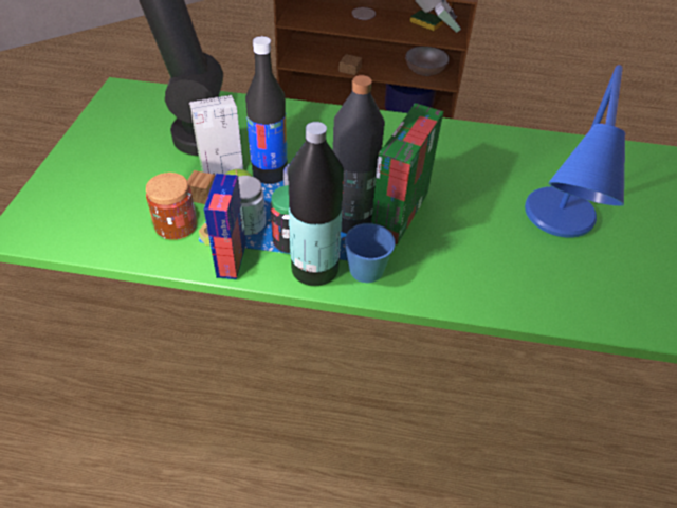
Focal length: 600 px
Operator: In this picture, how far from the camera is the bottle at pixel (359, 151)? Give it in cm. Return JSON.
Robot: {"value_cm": 101.4}
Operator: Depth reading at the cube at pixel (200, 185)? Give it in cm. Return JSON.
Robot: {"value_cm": 117.9}
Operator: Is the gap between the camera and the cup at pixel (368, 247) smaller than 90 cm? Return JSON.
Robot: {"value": false}
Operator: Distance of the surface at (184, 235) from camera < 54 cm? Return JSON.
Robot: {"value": false}
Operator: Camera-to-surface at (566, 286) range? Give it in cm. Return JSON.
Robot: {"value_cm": 109.7}
